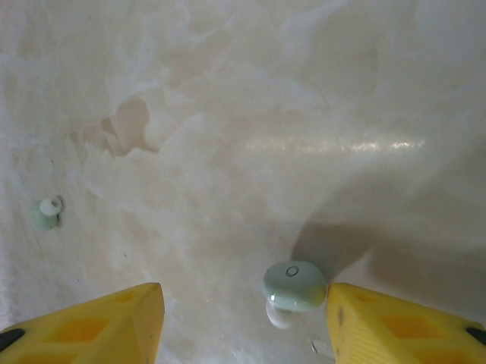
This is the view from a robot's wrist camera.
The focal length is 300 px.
the marble horizontal offset from tool tip	1.1 cm left
Tool tip up/down in camera frame to the marble	up
axial distance tip to the marble	4.4 cm
